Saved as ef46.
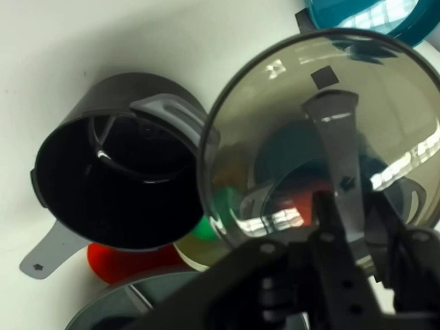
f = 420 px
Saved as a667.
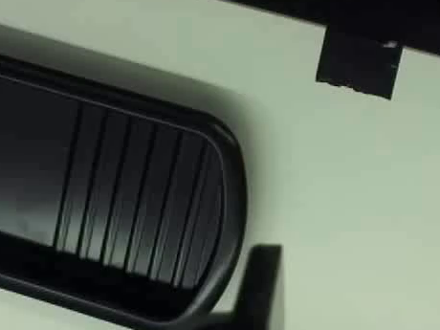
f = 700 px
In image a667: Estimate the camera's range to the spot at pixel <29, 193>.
51.5 centimeters
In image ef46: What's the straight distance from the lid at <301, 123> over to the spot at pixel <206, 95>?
18.7 centimeters
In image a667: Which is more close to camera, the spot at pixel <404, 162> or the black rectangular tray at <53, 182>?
the spot at pixel <404, 162>
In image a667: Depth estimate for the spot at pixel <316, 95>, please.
44.8 centimeters
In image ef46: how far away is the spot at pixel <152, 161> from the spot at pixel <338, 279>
28.9 centimeters
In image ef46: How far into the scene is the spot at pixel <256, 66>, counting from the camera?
17.1 centimeters
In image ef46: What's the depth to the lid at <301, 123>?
17.2 centimeters
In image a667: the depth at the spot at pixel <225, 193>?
44.4 centimeters
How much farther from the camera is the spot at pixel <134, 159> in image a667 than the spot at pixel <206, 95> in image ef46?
13.6 centimeters
